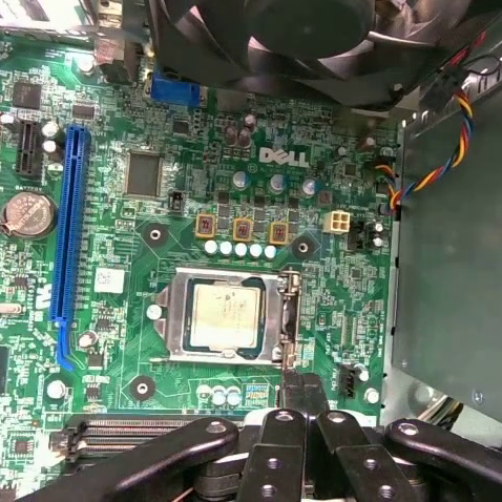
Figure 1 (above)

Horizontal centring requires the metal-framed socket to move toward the right.
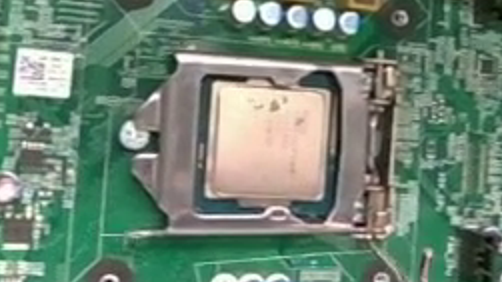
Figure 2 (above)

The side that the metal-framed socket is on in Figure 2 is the left.
